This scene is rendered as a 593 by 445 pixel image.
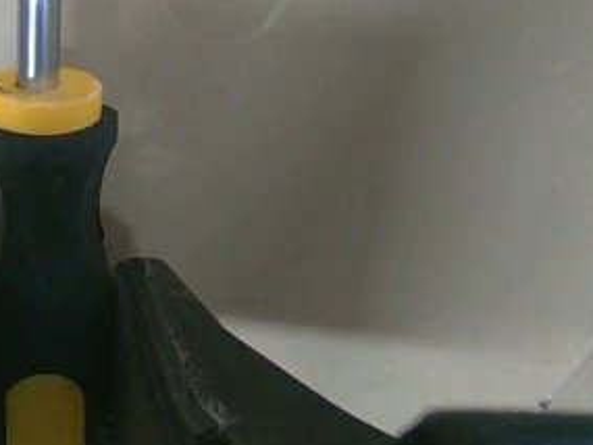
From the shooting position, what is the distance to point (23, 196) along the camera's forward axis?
0.116 m

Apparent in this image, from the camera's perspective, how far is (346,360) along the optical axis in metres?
0.168

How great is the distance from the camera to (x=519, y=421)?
38mm

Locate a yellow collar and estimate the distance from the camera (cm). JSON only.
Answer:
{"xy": [42, 105], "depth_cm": 11.4}

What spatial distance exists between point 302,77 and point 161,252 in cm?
3.7

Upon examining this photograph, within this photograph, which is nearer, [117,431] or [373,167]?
[117,431]

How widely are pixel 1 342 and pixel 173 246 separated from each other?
0.038 metres

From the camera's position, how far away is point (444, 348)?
0.169 m

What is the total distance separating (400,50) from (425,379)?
0.203 feet

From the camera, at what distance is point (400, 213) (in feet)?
0.505

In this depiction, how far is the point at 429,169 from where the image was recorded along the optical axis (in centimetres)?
15.1

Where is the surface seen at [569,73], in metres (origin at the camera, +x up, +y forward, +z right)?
(0.022, 0.146, 0.039)

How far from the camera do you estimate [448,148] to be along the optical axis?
149 millimetres

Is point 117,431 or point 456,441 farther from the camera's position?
point 117,431

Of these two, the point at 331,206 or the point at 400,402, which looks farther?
the point at 400,402

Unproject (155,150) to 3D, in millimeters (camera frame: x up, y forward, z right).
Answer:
(11, 142, -22)

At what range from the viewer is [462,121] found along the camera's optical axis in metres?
0.147

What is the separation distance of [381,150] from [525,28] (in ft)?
0.088
